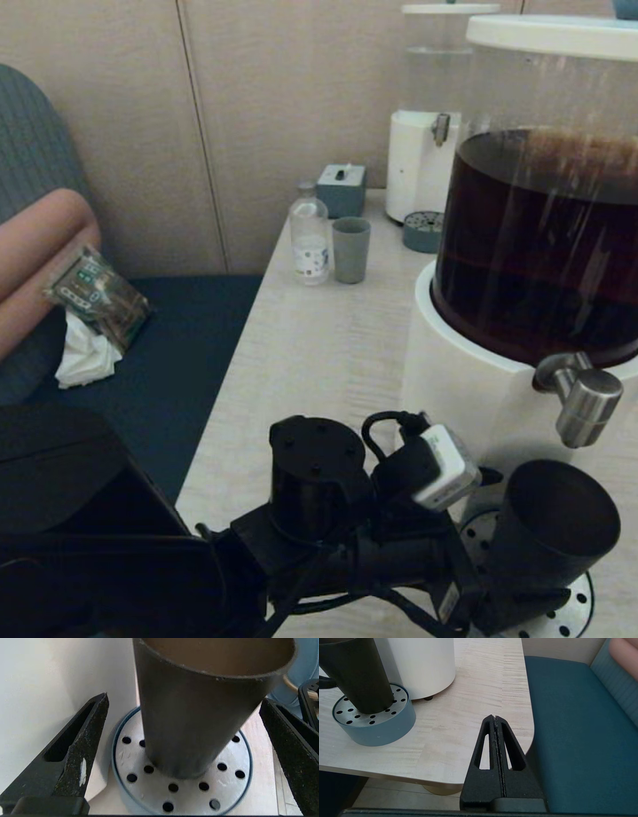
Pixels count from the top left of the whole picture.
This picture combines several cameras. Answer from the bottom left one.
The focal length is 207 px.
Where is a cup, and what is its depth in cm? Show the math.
Pixel: (197, 719)
Endpoints: (139, 691), (283, 674)
Span in pixels = √((283 - 139)² + (691 - 674)²) = 145 px
Physical span ≈ 6.7 cm
Depth = focal length × physical span / span in pixels = 207 × 6.7 / 145 = 9.6 cm
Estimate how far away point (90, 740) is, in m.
0.100
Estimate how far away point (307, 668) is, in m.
0.570
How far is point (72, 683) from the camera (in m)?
0.103
